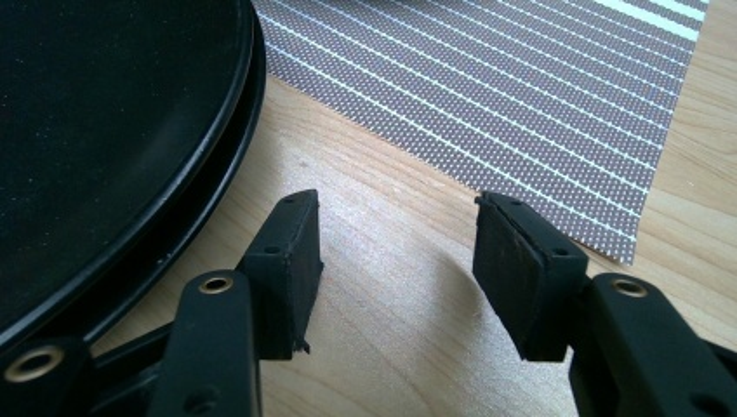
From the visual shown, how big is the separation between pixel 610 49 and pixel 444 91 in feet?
0.305

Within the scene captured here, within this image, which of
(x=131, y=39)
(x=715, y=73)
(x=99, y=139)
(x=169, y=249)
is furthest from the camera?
(x=715, y=73)

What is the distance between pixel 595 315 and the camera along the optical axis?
6.3 centimetres

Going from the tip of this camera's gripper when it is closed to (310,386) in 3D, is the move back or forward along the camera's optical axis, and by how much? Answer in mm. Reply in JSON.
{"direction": "back", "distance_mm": 18}

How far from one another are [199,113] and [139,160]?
1.9cm

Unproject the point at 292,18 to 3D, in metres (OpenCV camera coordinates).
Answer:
(-0.034, -0.085, 0.169)

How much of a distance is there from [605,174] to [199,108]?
0.137 meters

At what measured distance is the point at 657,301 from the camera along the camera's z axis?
0.199 feet

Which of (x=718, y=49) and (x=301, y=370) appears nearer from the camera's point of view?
(x=301, y=370)

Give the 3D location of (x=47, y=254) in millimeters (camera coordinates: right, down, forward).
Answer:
(-69, 10, 81)

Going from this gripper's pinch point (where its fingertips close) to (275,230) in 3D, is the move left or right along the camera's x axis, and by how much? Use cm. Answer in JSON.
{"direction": "left", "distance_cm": 2.7}

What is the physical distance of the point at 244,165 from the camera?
4.98 inches

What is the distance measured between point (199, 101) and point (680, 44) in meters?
0.224

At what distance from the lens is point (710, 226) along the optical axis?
0.428 feet

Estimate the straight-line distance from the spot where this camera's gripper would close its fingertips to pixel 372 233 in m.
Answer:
0.009

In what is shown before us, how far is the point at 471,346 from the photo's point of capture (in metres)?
0.102

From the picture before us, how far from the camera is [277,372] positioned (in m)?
0.095

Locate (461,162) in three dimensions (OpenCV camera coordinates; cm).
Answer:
(3.3, -1.6, 13.4)

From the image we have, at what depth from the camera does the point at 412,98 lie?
0.149 meters

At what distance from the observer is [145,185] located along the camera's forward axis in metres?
0.082

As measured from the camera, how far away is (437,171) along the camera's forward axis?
0.132 metres

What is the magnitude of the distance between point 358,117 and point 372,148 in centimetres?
1.5

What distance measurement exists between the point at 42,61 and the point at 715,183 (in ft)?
0.769

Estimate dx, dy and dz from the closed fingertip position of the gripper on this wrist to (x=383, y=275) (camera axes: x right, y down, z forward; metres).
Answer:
(-0.004, 0.013, -0.002)

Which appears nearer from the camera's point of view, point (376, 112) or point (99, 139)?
point (99, 139)

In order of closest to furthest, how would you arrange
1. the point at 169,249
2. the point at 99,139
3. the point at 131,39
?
the point at 169,249
the point at 99,139
the point at 131,39

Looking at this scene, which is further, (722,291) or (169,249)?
(722,291)
